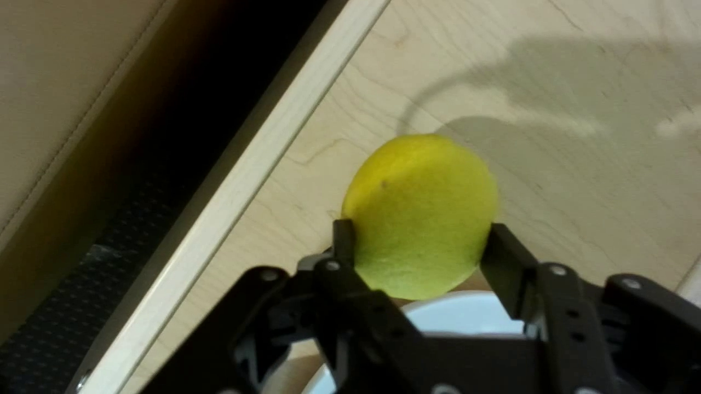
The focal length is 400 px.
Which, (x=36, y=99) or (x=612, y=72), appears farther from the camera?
(x=612, y=72)

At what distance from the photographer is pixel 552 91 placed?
275 mm

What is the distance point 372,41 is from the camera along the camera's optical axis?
232mm

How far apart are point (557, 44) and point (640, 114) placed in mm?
96

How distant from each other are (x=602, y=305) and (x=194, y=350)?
11.0cm

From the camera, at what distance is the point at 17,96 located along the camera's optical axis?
21.1cm

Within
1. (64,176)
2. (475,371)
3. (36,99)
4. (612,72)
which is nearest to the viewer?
(475,371)

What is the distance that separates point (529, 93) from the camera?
270 millimetres

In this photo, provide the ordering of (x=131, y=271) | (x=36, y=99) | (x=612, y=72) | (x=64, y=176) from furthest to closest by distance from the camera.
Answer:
(x=131, y=271)
(x=612, y=72)
(x=64, y=176)
(x=36, y=99)

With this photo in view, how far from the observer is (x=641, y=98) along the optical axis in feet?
0.981

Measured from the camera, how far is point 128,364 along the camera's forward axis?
23.2 cm

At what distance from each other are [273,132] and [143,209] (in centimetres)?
79.6

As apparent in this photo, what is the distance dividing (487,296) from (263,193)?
0.170 m

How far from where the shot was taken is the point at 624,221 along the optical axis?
324 millimetres

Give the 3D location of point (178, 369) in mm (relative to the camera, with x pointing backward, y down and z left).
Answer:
(-81, 34, 35)

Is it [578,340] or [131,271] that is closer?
[578,340]

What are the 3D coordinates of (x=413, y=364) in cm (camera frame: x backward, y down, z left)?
(-7.5, 3.1, -1.1)

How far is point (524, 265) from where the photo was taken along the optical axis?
0.434 ft

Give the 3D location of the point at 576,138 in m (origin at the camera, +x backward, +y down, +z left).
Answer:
(-0.290, -0.044, -0.162)

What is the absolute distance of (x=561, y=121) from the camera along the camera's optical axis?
0.283m

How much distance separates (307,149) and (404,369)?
0.175 meters

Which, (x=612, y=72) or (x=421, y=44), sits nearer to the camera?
(x=421, y=44)

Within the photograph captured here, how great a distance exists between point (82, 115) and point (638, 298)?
27.2 centimetres
